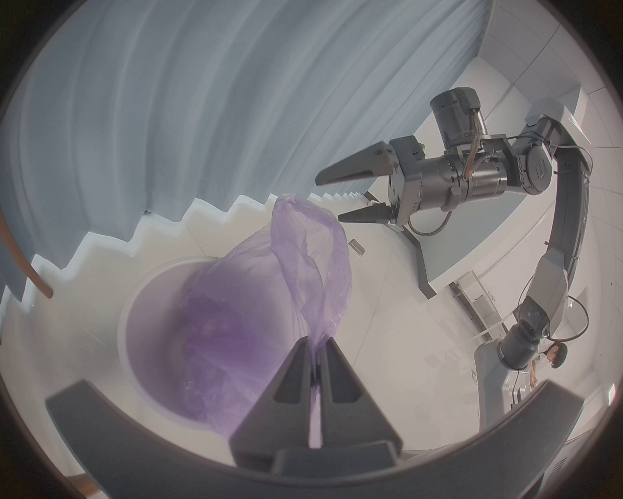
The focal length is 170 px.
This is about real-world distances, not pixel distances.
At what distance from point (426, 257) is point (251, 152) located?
71.64 inches

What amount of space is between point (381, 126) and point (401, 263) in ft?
3.487

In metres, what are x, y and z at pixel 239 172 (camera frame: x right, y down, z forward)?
(-0.230, -0.248, 0.486)

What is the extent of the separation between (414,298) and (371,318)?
583 mm

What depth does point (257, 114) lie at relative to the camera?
371 millimetres

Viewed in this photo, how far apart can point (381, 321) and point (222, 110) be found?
3.290 feet

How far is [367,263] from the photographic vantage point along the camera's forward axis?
0.995 metres

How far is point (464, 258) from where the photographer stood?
3.238ft

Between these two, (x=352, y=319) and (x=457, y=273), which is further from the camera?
(x=457, y=273)

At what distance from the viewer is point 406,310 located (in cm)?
90.5

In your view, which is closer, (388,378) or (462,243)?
(388,378)

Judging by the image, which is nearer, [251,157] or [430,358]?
[251,157]

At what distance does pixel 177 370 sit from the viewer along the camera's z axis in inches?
9.00

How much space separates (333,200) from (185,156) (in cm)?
111.7

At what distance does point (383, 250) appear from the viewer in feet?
4.114

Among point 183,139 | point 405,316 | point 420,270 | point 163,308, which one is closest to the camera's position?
point 163,308

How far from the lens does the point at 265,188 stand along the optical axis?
69.6cm

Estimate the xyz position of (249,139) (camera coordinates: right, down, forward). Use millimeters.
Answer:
(-178, -319, 417)

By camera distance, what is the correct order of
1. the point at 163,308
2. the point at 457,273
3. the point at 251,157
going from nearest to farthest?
the point at 163,308, the point at 251,157, the point at 457,273

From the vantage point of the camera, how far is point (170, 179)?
0.329m

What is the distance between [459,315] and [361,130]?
7.098ft

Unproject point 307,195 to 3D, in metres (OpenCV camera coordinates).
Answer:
(-0.026, -0.349, 1.045)

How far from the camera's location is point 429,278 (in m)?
1.213
